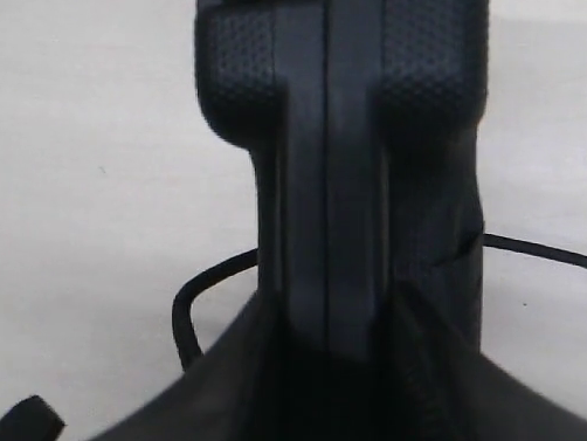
When the spot at pixel (338,289) and the spot at pixel (580,331) are compared by distance to the camera, the closer is the spot at pixel (338,289).
The estimated distance from the spot at pixel (580,331) to the spot at pixel (338,289) is 0.25 meters.
Straight-line distance, the spot at pixel (68,194) to the spot at pixel (470,116): 0.31 meters.
The distance of the spot at pixel (278,64) from the spot at pixel (446,14) is about 0.03 meters.
Measured from the camera, the spot at pixel (278,64) is 0.11 meters away.
In terms of distance to the camera, between the spot at pixel (68,194) and the spot at pixel (470,116) the larger belongs to the spot at pixel (68,194).
Seen from the camera, the spot at pixel (380,11) lies at a depth of 0.10 meters.
The image puts the spot at pixel (446,14) at a depth of 0.10 meters.
